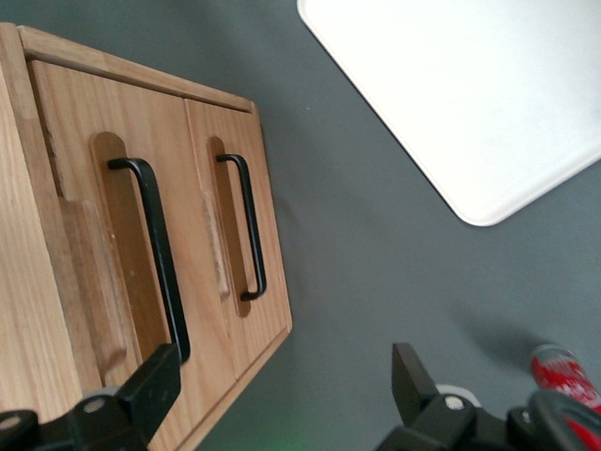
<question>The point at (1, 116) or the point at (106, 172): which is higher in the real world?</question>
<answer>the point at (1, 116)</answer>
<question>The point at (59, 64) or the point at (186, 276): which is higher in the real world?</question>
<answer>the point at (59, 64)</answer>
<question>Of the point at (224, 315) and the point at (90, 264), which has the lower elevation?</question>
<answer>the point at (224, 315)</answer>
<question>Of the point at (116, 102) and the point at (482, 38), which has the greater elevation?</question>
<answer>the point at (116, 102)</answer>
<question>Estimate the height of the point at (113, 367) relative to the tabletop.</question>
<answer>around 31.5 cm</answer>
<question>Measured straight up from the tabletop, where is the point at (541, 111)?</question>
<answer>around 0.0 cm</answer>
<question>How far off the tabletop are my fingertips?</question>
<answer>around 35.5 cm</answer>
